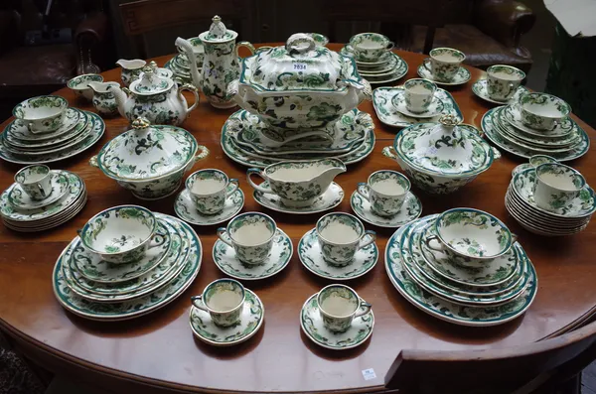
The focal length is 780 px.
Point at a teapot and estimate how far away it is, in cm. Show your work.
Pixel: (154, 98)
Edges: (109, 89), (198, 103)
Span in the image = sqrt((198 - 109)**2 + (103 - 89)**2) = 90 px
Physical span ~ 22.4 cm
Distance from the camera = focal length * physical span / span in the image = 780 * 22.4 / 90 = 194.1 cm
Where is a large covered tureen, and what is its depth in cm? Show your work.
Pixel: (299, 85)
Edges: (228, 87), (370, 85)
Span in the image = sqrt((370 - 228)**2 + (87 - 85)**2) = 142 px
Physical span ~ 33.3 cm
Distance from the camera = focal length * physical span / span in the image = 780 * 33.3 / 142 = 182.9 cm
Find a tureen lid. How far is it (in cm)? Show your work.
Pixel: (298, 67)
Edges: (242, 67), (355, 66)
Span in the image = sqrt((355 - 242)**2 + (67 - 66)**2) = 113 px
Physical span ~ 26.5 cm
Distance from the camera = focal length * physical span / span in the image = 780 * 26.5 / 113 = 182.9 cm
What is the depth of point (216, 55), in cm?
206.4
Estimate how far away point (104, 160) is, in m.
1.789
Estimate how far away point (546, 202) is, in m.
1.697
